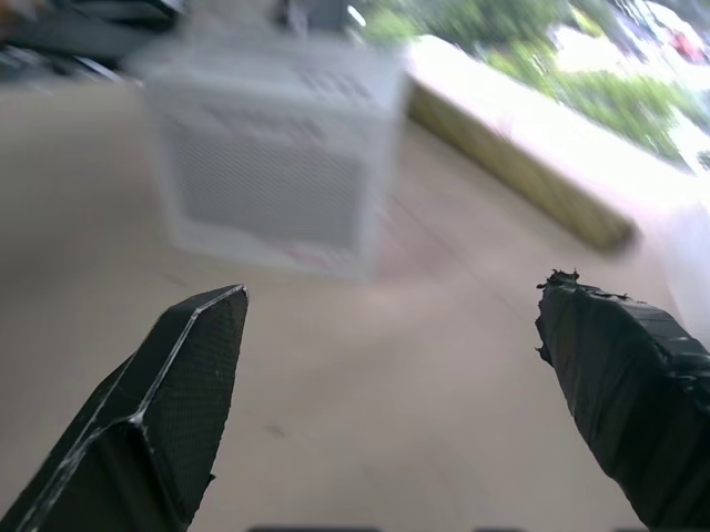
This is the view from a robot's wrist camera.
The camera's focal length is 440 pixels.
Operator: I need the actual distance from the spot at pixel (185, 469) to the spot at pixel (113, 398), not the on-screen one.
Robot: 17 millimetres
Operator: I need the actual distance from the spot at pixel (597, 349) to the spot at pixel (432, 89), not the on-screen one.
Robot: 525 millimetres
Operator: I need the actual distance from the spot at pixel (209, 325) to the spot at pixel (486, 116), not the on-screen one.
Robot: 496 millimetres
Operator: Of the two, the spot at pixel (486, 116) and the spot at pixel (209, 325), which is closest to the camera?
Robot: the spot at pixel (209, 325)
